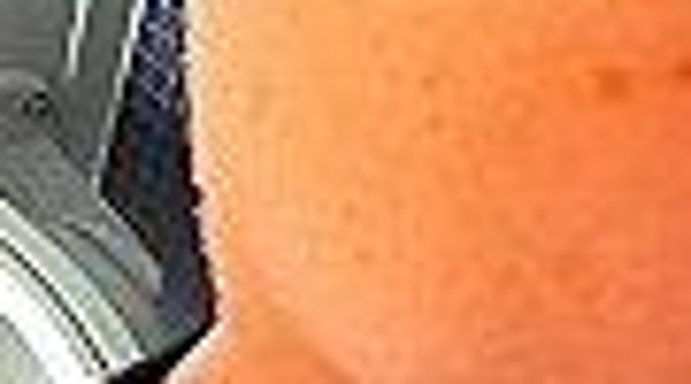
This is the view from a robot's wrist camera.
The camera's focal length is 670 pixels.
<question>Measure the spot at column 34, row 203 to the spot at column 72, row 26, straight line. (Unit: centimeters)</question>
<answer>About 32.1 cm</answer>
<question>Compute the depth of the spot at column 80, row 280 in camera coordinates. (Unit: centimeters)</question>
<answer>About 87.3 cm</answer>
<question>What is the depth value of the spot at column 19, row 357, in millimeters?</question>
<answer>About 1054 mm</answer>
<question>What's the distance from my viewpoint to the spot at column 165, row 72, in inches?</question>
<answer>About 47.9 in</answer>
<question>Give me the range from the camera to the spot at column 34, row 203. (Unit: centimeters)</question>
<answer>About 113.4 cm</answer>
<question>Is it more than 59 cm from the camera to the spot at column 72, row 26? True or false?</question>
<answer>True</answer>
